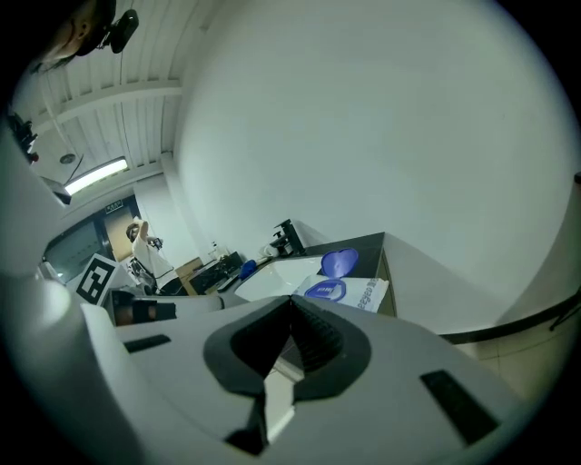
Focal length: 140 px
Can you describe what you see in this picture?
Through a round wide-angle view, I see my black gripper fingers in front of a table holding a white and blue pack, a blue object and other items, with a plain pale wall behind and part of a person's head at the upper left.
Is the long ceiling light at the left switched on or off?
Switched on
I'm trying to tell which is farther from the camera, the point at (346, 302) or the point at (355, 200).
The point at (355, 200), by depth.
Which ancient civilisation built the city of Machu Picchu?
Machu Picchu was built by the Inca in the 15th century.
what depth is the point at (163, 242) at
175.4 cm, roughly.
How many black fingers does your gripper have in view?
There are two black fingers in view.
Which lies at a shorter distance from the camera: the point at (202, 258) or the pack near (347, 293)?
It's the pack near (347, 293).
